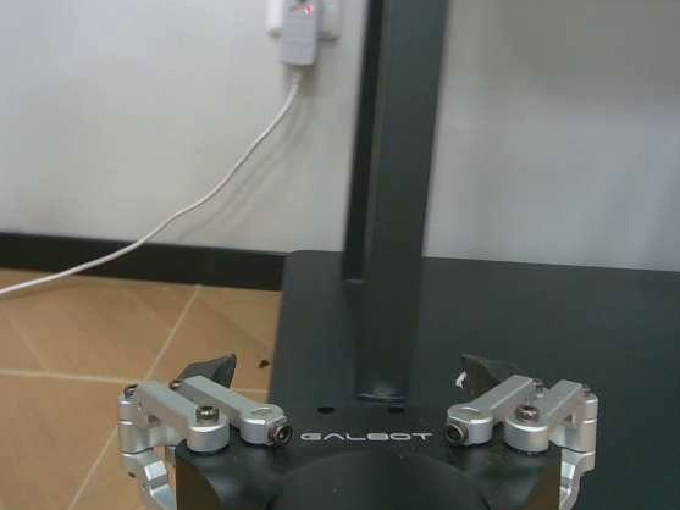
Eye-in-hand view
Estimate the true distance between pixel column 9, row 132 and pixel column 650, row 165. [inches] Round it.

33

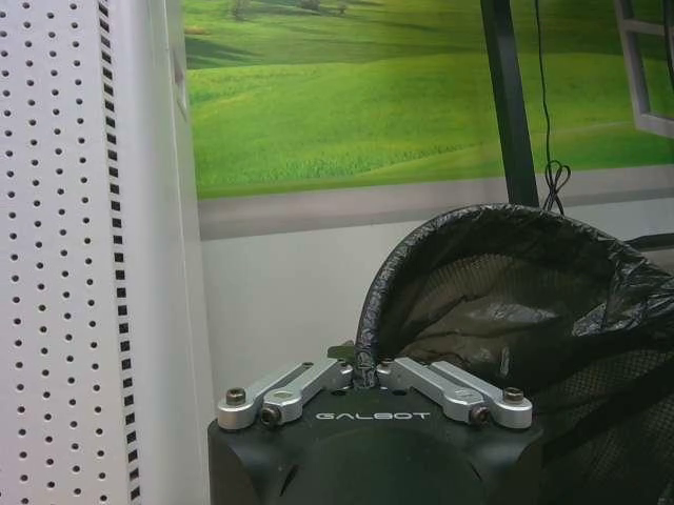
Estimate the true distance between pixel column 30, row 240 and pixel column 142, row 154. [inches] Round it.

4

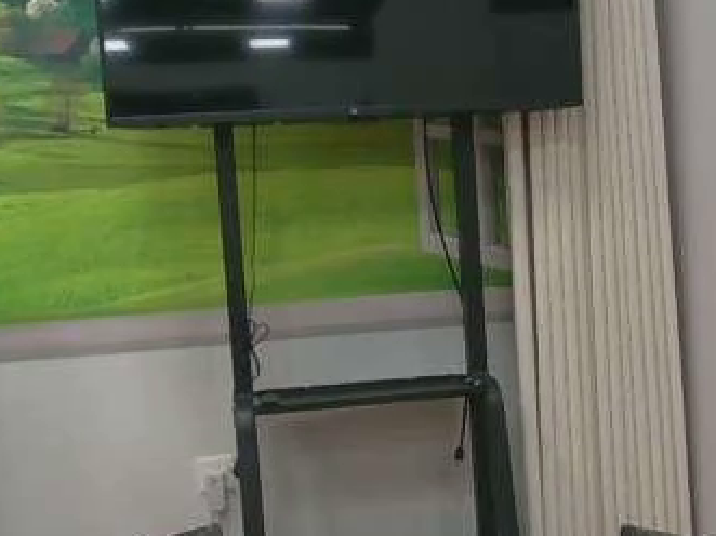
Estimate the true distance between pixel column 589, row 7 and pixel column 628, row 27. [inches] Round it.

4

